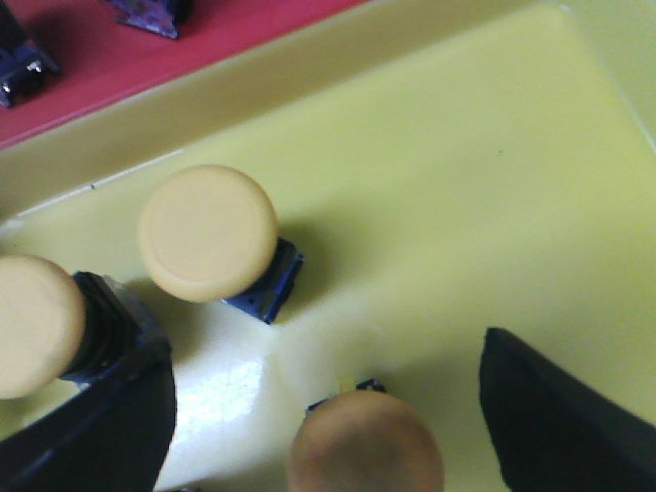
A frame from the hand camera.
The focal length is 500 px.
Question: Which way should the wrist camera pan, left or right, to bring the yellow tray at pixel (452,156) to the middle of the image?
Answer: right

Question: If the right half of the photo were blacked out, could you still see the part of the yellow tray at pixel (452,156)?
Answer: no

